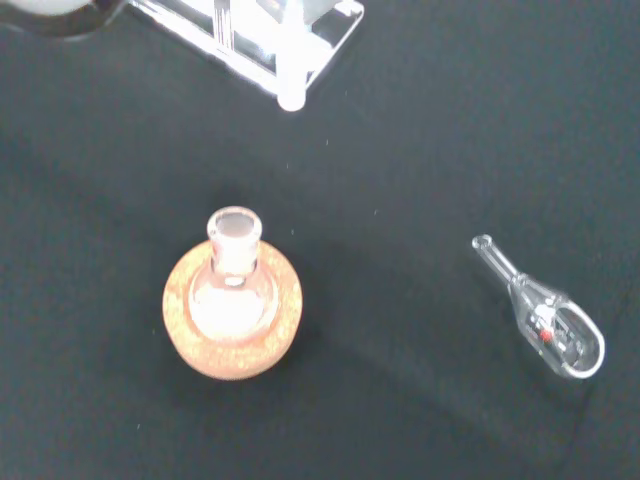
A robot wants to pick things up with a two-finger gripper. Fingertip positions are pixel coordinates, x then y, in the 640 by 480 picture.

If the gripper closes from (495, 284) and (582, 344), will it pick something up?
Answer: No

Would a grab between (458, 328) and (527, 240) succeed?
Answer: No

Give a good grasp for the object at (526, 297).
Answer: [[506, 334], [565, 290]]

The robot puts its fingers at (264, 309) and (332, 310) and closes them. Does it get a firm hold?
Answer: No

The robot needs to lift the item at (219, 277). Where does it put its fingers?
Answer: [[168, 251], [298, 238]]

